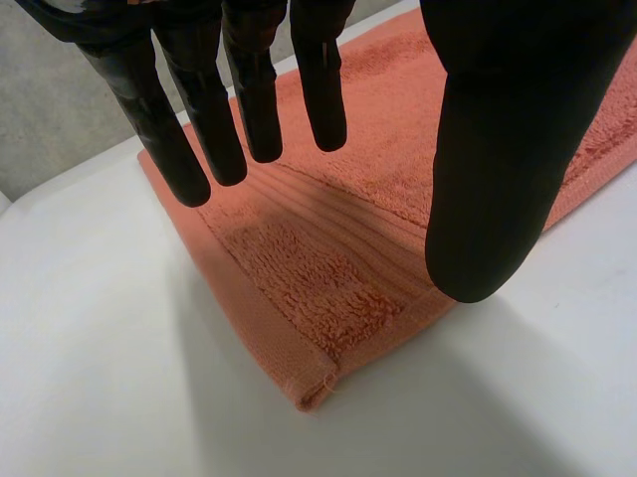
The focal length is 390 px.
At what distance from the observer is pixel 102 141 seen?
1.970ft

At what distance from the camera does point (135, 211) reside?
384 millimetres

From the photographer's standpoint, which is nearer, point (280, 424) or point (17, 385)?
point (280, 424)

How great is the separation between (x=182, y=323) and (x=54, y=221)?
0.938ft

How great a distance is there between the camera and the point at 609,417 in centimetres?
15.6

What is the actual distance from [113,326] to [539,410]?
0.851 feet

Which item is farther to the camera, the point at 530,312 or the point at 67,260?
the point at 67,260

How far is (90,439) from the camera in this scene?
214 millimetres

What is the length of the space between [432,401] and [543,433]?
0.045 m

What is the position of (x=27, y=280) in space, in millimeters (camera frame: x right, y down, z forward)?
(-260, 35, 345)

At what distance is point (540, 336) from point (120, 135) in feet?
2.061

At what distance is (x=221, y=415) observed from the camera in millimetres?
203

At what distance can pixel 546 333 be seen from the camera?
18.5cm

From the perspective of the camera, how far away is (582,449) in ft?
0.494

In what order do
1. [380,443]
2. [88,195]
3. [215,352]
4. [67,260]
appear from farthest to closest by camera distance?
[88,195], [67,260], [215,352], [380,443]

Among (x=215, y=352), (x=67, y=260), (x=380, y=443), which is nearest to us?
(x=380, y=443)

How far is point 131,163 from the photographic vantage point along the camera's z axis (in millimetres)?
500

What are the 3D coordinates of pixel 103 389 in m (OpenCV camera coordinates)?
(-0.132, 0.090, 0.236)

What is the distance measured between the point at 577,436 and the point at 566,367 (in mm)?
29

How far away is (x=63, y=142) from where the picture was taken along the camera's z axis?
0.583m

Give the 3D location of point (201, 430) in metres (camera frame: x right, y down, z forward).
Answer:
(-0.061, 0.098, 0.201)

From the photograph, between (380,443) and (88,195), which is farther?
(88,195)
